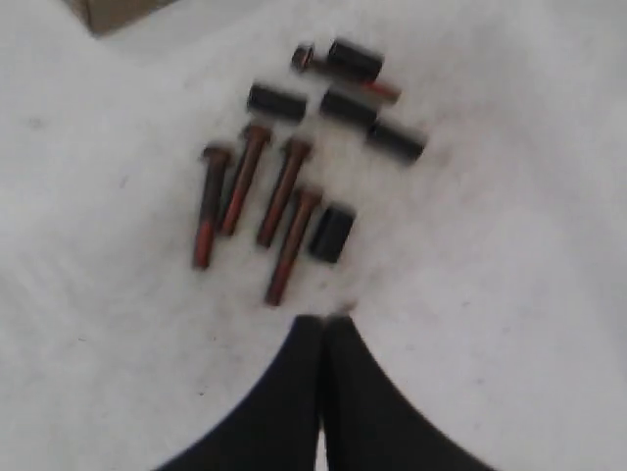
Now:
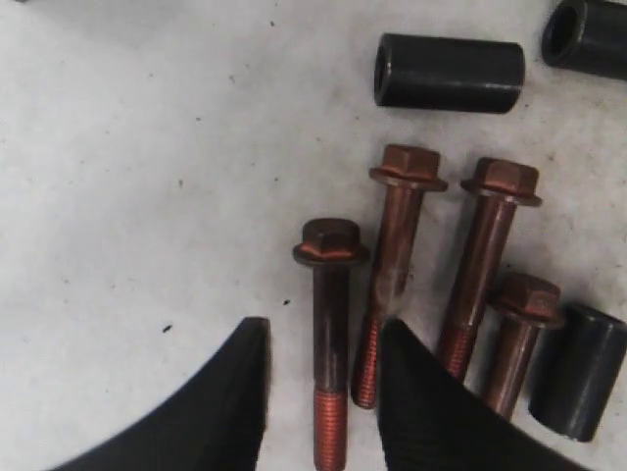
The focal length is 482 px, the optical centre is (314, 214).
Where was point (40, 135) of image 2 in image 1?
[91, 49]
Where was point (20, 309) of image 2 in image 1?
[53, 135]
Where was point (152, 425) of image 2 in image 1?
on the gripper
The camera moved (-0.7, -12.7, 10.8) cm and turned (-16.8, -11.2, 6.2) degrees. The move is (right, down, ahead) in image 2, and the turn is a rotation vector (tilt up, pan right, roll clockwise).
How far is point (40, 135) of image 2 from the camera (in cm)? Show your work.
Same point in image 1: (91, 49)
Lens distortion: small
With the camera's turn undone = (91, 49) rotated by (16.8, 11.2, -6.2) degrees = (149, -87)
Disparity in y = -87 - 135 = -222 px
Pixels from centre = -87 - 214 = -301 px
Depth = (focal length * move down - pixels from centre * move ahead) / disparity = (482 * (-12.7) - (-301) * 10.8) / (-222) = (-6121.4 - (-3250.8)) / (-222) = -2870.6 / (-222) = 12.9 cm
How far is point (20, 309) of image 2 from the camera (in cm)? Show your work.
Same point in image 1: (53, 135)
Lens distortion: small
With the camera's turn undone = (53, 135) rotated by (16.8, 11.2, -6.2) degrees = (134, 17)
Disparity in y = 17 - 309 = -292 px
Pixels from centre = 17 - 214 = -197 px
Depth = (focal length * move down - pixels from centre * move ahead) / disparity = (482 * (-12.7) - (-197) * 10.8) / (-292) = (-6121.4 - (-2127.6)) / (-292) = -3993.8 / (-292) = 13.7 cm
